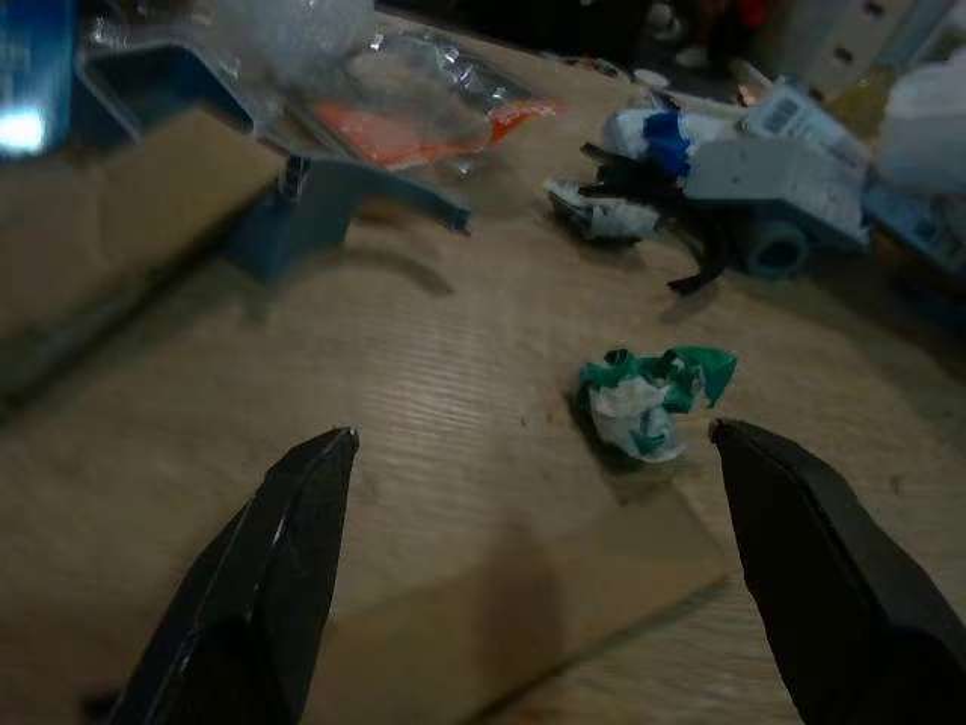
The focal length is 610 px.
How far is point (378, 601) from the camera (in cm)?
16.0
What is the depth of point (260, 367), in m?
0.206
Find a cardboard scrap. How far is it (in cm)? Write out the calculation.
Pixel: (433, 656)
Edge pixels: (487, 565), (535, 681)
Span in the image = sqrt((535 - 487)^2 + (681 - 565)^2) = 126 px
Actual span: about 3.2 cm
Depth = focal length * actual span / span in the image = 610 * 3.2 / 126 = 15.5 cm
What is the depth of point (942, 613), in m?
0.064
